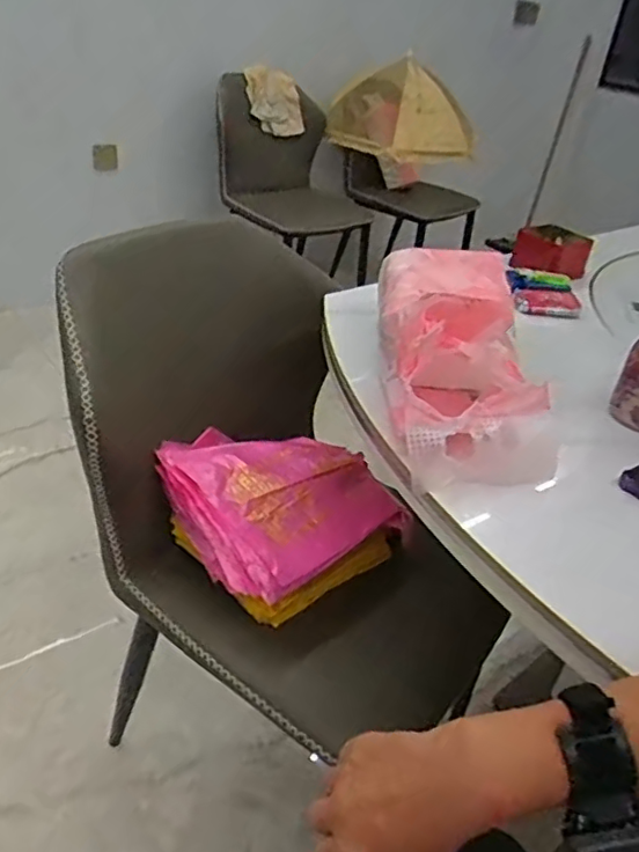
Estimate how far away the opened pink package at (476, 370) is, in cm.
69.2
